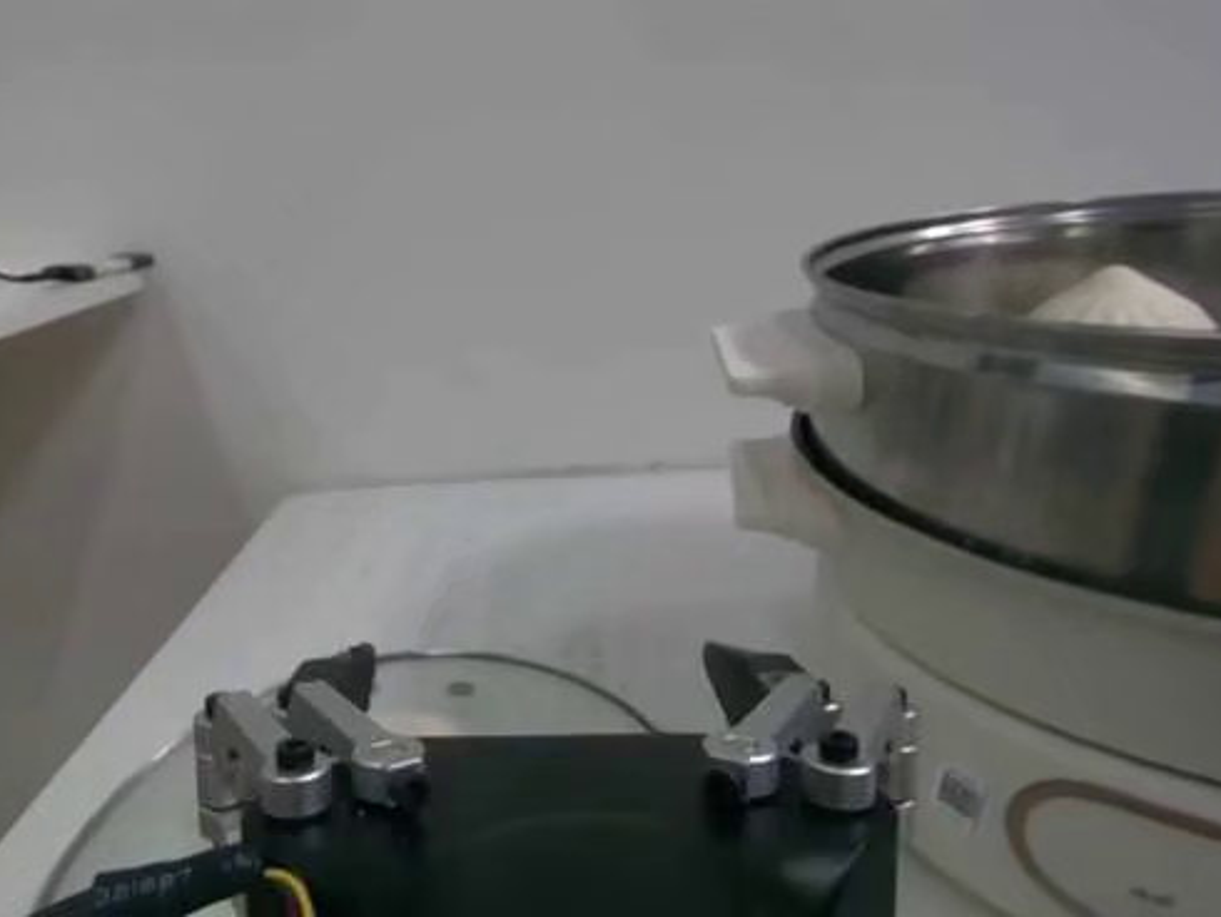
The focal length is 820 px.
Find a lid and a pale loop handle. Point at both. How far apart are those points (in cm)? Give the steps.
Lid: at (444, 691), depth ≈ 43.9 cm
Pale loop handle: at (786, 365), depth ≈ 29.0 cm
Offset across the image ≈ 20.4 cm
Depth offset = 43.9 − 29.0 = 14.9 cm
Distance = √(offset across the image² + depth offset²) = √(20.4² + 14.9²) = 25.3 cm
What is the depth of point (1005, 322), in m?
0.221
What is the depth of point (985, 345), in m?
0.227
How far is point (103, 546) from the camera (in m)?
0.792
